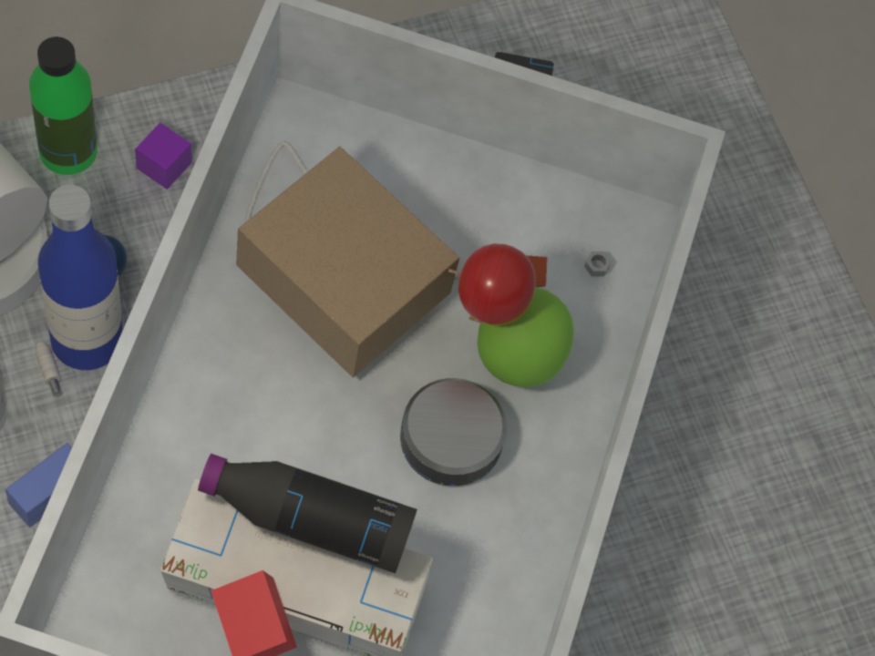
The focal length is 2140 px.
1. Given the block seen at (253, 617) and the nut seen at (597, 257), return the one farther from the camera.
the nut
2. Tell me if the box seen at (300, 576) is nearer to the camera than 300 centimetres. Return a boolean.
true
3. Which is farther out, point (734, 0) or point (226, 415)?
point (734, 0)
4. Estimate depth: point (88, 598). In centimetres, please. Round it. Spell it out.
one hundred sixty-eight centimetres
